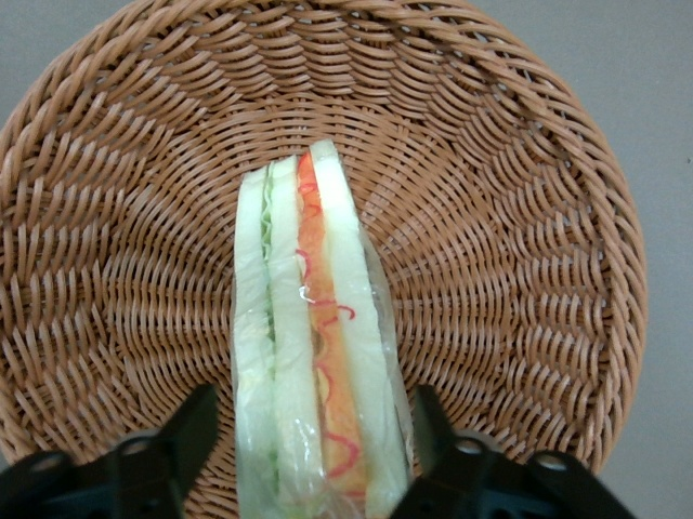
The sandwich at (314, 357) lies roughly 4.2 cm from the fingertips.
